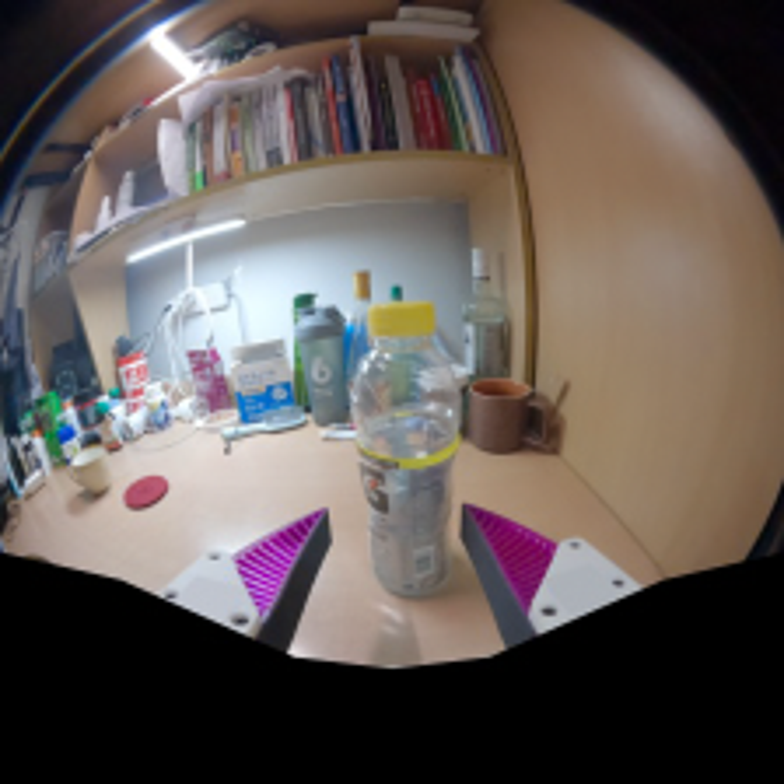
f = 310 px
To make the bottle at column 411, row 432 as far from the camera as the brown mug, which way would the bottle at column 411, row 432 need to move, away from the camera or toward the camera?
away from the camera
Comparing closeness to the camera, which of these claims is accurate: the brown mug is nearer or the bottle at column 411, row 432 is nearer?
the bottle is nearer
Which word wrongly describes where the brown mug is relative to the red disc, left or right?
left
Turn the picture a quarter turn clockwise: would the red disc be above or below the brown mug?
above
